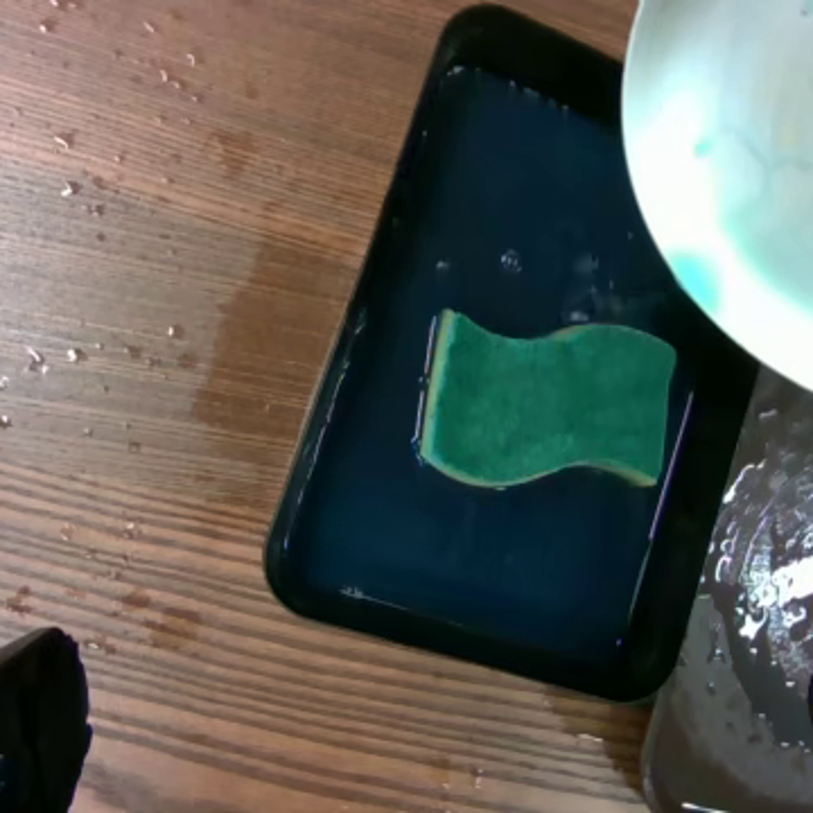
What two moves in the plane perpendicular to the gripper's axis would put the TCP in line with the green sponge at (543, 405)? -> 0.043 m right, 0.072 m down
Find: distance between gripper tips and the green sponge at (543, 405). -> 0.241 m
